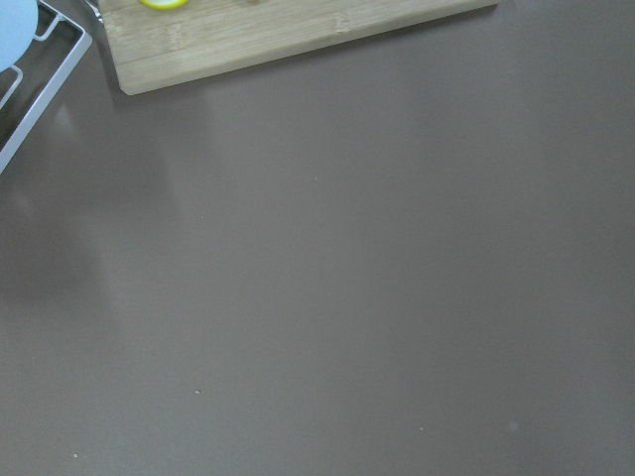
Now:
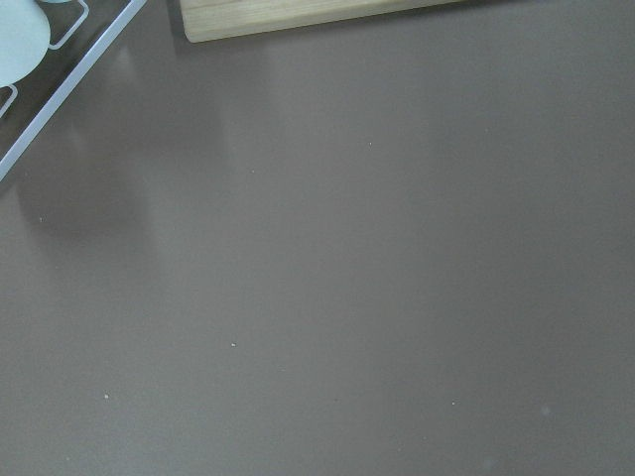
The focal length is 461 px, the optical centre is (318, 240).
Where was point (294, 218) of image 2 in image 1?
[246, 259]
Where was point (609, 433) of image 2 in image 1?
[579, 442]
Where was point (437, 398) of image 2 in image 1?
[404, 424]
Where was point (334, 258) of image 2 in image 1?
[290, 295]
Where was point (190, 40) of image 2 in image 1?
[127, 93]
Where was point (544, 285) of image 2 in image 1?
[500, 301]
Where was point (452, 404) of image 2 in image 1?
[421, 428]
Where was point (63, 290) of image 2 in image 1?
[23, 352]
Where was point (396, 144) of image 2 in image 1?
[341, 176]
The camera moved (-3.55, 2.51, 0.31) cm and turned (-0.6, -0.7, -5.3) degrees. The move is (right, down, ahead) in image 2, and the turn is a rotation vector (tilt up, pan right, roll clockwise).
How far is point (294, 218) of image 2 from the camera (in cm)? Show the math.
Match in image 1: (246, 259)
Lens distortion: small
Corrected for the turn = (246, 259) rotated by (0.6, 0.7, 5.3) degrees = (251, 248)
Parallax in x = 251 - 294 = -43 px
Pixels from centre = 251 - 318 = -67 px
Depth = (focal length * move right - pixels from centre * move ahead) / parallax = (461 * (-3.55) - (-67) * 0.31) / (-43) = (-1636.55 - (-20.77)) / (-43) = -1615.78 / (-43) = 37.6 cm
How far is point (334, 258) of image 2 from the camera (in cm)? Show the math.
Match in image 1: (290, 295)
Lens distortion: small
Corrected for the turn = (290, 295) rotated by (0.6, 0.7, 5.3) degrees = (291, 288)
Parallax in x = 291 - 334 = -43 px
Pixels from centre = 291 - 318 = -27 px
Depth = (focal length * move right - pixels from centre * move ahead) / parallax = (461 * (-3.55) - (-27) * 0.31) / (-43) = (-1636.55 - (-8.37)) / (-43) = -1628.18 / (-43) = 37.9 cm
